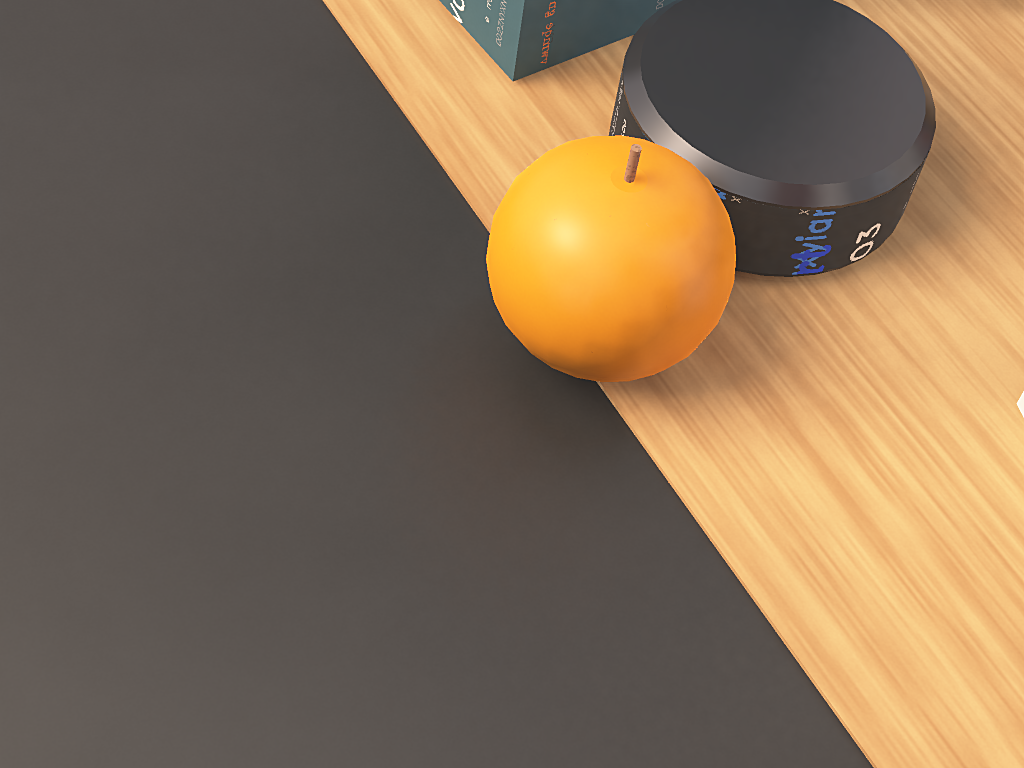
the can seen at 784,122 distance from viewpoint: 45.1 centimetres
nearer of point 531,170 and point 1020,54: point 531,170
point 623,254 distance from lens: 39.5 centimetres
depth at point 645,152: 41.1 centimetres
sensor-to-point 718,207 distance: 41.3 centimetres
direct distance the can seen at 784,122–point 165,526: 18.8 centimetres
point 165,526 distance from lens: 39.9 centimetres
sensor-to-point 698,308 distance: 40.6 centimetres
